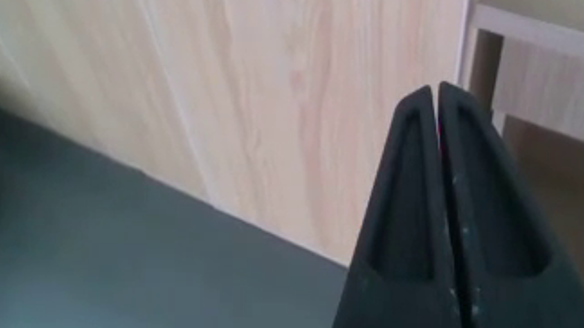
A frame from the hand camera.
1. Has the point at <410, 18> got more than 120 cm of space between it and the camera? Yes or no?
No.
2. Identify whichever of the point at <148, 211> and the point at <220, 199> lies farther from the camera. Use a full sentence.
Between the point at <148, 211> and the point at <220, 199>, the one lying at greater depth is the point at <148, 211>.
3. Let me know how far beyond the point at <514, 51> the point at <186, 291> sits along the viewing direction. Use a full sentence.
The depth of the point at <186, 291> exceeds that of the point at <514, 51> by 57.3 cm.
